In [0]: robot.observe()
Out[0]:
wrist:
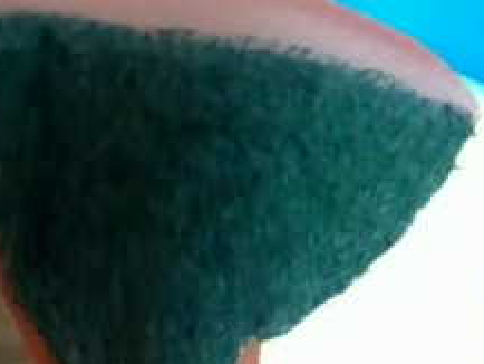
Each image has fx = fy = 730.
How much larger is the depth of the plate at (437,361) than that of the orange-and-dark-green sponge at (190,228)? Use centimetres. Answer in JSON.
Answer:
{"value_cm": 23.7}
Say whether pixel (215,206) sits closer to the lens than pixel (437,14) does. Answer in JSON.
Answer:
{"value": true}
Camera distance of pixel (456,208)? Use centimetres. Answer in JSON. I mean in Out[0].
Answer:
{"value_cm": 30.4}
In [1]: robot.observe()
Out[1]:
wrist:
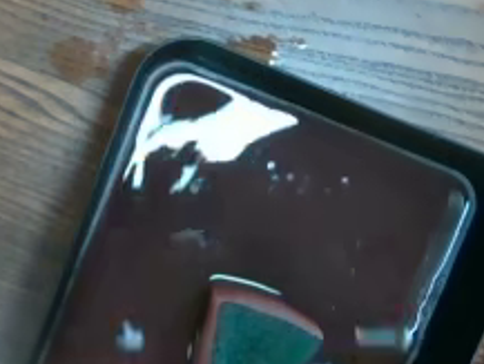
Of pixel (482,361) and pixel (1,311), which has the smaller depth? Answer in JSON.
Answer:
{"value": "pixel (1,311)"}
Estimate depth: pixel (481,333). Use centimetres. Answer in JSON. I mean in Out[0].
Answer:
{"value_cm": 31.2}
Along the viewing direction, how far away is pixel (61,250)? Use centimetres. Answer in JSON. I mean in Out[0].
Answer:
{"value_cm": 7.2}
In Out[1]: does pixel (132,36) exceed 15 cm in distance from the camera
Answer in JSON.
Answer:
{"value": true}
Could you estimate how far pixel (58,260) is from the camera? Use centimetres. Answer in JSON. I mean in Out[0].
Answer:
{"value_cm": 7.2}
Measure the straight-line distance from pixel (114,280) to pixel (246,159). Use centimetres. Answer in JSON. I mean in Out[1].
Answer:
{"value_cm": 8.4}
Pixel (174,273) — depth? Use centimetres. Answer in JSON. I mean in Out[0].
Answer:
{"value_cm": 7.1}
